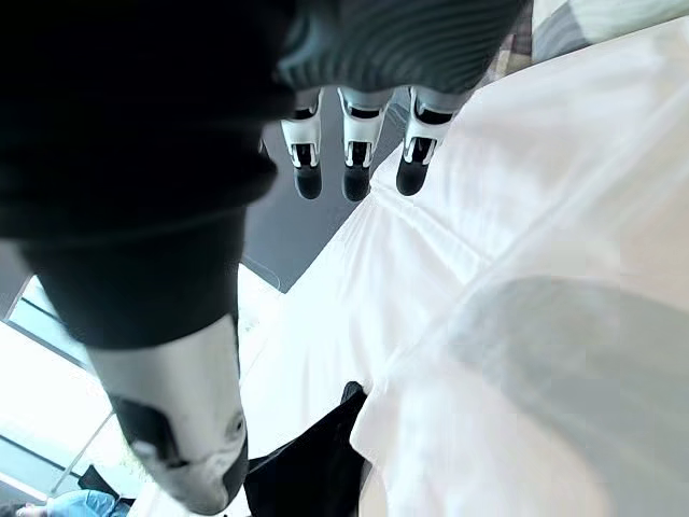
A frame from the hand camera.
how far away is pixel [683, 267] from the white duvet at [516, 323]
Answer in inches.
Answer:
3.4 in.
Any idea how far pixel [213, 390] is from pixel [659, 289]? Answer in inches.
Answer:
6.6 in.
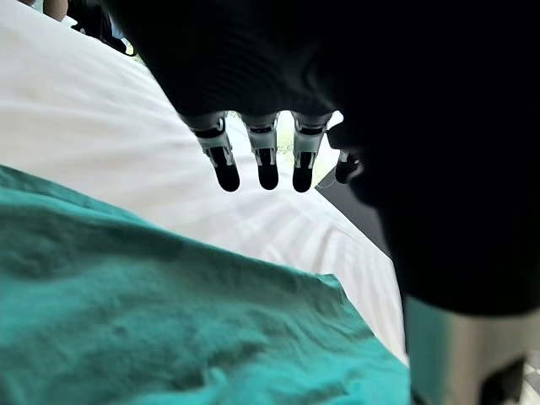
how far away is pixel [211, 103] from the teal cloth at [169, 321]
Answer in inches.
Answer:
2.9 in.
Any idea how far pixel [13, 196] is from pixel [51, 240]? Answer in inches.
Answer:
0.7 in.
